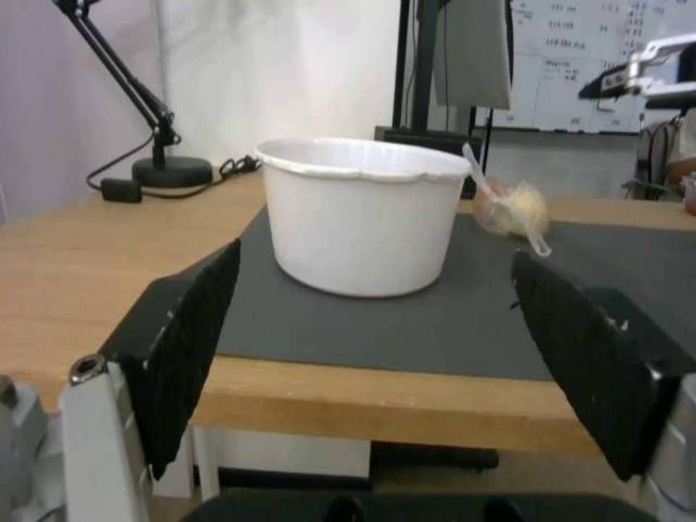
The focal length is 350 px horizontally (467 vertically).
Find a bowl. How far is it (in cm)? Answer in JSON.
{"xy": [360, 213], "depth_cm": 30.6}
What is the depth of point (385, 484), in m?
1.143
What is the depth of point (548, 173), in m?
2.969
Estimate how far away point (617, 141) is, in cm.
288.4
